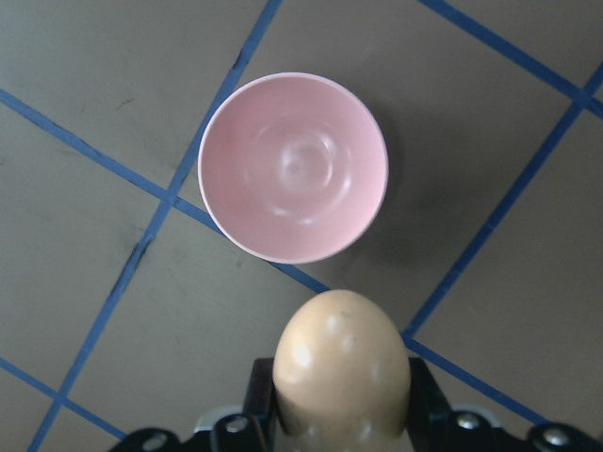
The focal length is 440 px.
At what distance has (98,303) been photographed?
0.40 m

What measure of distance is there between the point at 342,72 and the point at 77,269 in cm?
28.8

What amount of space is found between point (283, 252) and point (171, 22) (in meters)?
0.20

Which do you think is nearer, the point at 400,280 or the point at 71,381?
the point at 400,280

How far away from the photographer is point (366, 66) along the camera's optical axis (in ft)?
1.09

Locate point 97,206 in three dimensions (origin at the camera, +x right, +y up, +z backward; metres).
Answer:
(-0.181, 0.016, -0.379)

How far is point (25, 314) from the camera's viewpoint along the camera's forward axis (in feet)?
1.34

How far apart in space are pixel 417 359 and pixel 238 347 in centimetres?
26.6

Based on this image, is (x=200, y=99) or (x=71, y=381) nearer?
(x=200, y=99)

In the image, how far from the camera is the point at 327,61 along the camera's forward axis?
33.6cm

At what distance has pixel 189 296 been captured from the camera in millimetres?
387

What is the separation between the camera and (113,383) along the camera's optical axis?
413 millimetres

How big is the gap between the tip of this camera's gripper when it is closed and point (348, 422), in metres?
0.03

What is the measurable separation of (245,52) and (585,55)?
25.3 centimetres

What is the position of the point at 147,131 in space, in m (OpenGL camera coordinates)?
(-0.131, 0.078, -0.362)

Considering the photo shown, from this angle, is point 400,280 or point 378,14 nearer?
point 378,14

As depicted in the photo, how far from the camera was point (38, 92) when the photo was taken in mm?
364

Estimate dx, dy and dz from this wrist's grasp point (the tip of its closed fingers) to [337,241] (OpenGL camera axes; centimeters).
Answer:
(1.3, 4.6, -17.3)

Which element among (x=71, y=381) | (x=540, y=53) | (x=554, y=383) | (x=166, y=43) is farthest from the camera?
(x=71, y=381)

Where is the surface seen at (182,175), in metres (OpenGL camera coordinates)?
(-0.104, 0.042, -0.366)

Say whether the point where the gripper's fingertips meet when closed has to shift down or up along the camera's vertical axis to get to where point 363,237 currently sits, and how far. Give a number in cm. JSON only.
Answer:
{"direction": "up", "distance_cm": 4.8}

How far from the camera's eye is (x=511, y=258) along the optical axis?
0.35m

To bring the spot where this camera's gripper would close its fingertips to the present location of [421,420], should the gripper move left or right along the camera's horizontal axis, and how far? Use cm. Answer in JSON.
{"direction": "right", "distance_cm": 2.3}

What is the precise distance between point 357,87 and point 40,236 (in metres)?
0.31

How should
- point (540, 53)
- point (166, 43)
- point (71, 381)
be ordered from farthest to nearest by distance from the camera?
1. point (71, 381)
2. point (166, 43)
3. point (540, 53)

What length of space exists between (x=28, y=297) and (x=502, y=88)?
44.6cm

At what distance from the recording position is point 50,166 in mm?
376
